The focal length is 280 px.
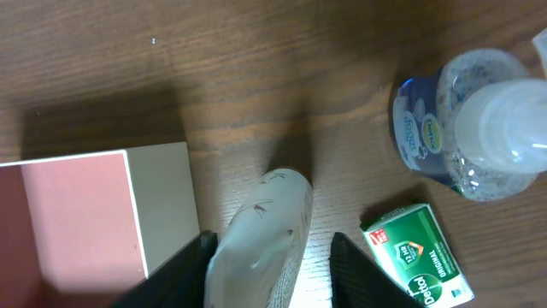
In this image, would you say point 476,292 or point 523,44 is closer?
point 523,44

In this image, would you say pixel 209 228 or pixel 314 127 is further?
pixel 209 228

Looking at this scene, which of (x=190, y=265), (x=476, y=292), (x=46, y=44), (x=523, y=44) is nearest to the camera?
(x=190, y=265)

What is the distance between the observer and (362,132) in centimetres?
24.5

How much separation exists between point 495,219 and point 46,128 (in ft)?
1.427

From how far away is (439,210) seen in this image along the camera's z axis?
0.243 m

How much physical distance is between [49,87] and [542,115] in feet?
1.229

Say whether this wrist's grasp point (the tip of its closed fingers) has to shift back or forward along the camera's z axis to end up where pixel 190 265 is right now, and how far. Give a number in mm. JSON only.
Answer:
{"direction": "back", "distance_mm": 27}

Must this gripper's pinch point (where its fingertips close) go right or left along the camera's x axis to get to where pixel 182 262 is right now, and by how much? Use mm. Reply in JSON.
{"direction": "left", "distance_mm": 22}

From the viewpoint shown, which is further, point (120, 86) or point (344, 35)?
point (120, 86)

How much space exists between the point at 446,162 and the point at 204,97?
200 millimetres

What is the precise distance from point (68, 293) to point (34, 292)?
1.47 inches

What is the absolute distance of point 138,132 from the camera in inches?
10.65

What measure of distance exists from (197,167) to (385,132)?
17.5 centimetres

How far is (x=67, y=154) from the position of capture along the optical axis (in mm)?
282

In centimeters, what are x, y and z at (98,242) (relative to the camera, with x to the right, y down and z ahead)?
(-18.0, 9.3, 28.7)

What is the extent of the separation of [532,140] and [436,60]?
148 millimetres

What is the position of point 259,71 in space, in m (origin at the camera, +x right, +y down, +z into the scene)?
(-0.010, -0.074, 0.251)

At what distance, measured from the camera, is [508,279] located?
0.788ft

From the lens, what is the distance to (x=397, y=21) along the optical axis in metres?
0.233

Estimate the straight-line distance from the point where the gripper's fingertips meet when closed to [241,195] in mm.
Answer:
171

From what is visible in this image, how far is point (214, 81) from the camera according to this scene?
25.7cm

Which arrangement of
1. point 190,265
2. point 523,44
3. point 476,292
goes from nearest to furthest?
point 190,265
point 523,44
point 476,292

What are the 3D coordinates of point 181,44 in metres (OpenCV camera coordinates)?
(-0.083, -0.101, 0.257)

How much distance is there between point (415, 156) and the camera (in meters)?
0.192

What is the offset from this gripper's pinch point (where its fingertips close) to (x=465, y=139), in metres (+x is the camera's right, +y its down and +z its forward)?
(0.092, -0.041, 0.035)

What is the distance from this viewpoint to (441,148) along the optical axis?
0.493 feet
